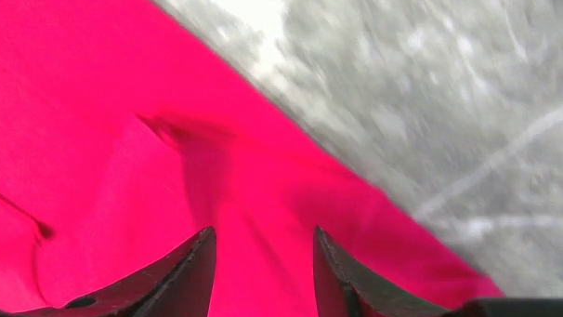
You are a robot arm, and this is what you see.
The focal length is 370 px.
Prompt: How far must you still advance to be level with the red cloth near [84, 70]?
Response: 76 millimetres or so.

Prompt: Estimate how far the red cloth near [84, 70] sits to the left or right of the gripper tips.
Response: Probably 89 millimetres left.

